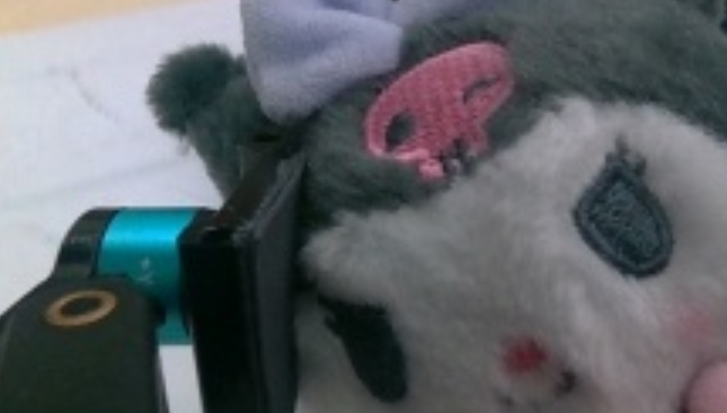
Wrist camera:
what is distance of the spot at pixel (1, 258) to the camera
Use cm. About 25.4 centimetres from the camera.
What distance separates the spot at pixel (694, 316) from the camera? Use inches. 2.9 inches or so.
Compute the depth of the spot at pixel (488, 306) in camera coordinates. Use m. It's roughly 0.073 metres from the lens.
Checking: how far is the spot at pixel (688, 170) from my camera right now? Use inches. 3.0 inches, roughly.
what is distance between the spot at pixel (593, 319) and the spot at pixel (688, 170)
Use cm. Looks like 2.0 centimetres.
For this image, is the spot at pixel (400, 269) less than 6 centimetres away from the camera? No.
